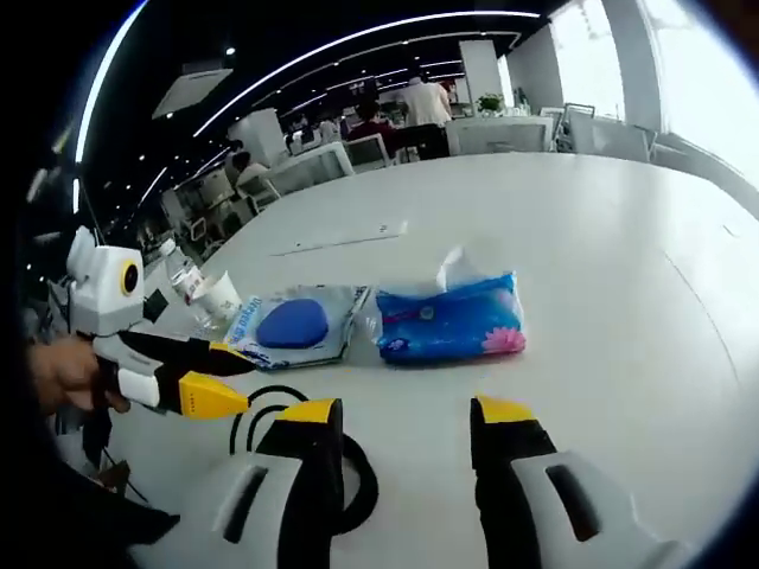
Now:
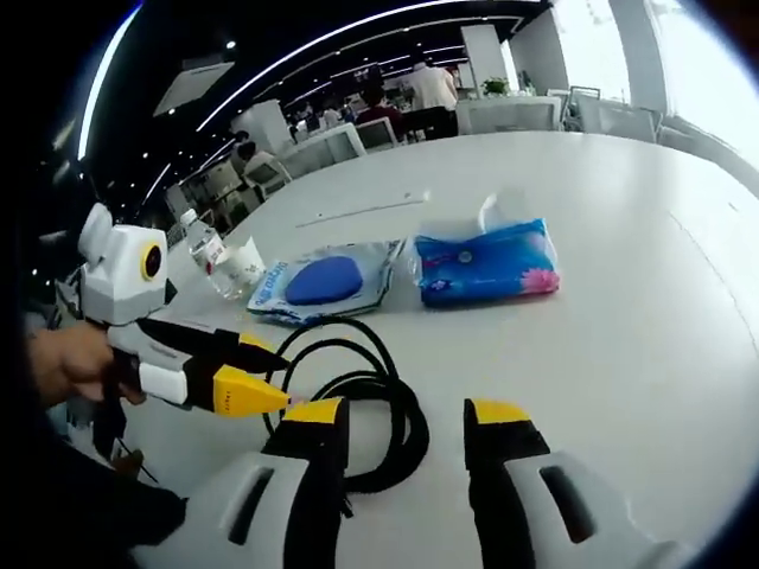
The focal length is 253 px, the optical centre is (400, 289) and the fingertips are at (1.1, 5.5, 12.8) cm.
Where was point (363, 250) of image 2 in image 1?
[331, 294]
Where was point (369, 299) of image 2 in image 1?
[331, 351]
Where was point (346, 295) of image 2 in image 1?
[312, 343]
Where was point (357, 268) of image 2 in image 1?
[323, 314]
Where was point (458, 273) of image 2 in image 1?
[417, 332]
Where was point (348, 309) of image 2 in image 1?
[311, 360]
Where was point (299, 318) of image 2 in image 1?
[268, 362]
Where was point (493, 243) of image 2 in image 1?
[457, 300]
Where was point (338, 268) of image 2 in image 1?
[306, 312]
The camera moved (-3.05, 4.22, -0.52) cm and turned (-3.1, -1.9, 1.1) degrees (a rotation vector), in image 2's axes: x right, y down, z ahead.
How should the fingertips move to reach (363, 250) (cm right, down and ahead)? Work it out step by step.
In image 1: (331, 294)
Lens distortion: small
With the camera's turn undone = (331, 294) rotated by (3.1, 1.9, -1.1) degrees = (340, 282)
Parallax in y = 282 - 250 = 32 px
Pixels from centre = 282 - 289 = -7 px
Depth = (focal length * move down - pixels from centre * move ahead) / parallax = (253 * 4.22 - (-7) * (-0.52)) / 32 = (1067.66 - 3.64) / 32 = 1064.02 / 32 = 33.3 cm
Right of the camera: about -4.9 cm
Down from the camera: about -5.3 cm
Offset = (right, down, depth) - fingertips = (-4.9, -5.3, 33.3) - (1.1, 5.5, 12.8) = (-6.0, -10.8, 20.5) cm
Is that point where the fingertips would close? no
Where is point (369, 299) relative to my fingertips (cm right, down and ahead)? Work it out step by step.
In image 1: (331, 351)
Lens distortion: too large to triangulate
Depth: about 27.2 cm
Right of the camera = (x - centre x) * depth / focal length = (369 - 400) * 27.2 / 253 = -3.3 cm
Down from the camera = (y - centre y) * depth / focal length = (299 - 289) * 27.2 / 253 = 1.1 cm
Offset = (right, down, depth) - fingertips = (-3.3, 1.1, 27.2) - (1.1, 5.5, 12.8) = (-4.4, -4.4, 14.4) cm
Is that point where the fingertips would close? no
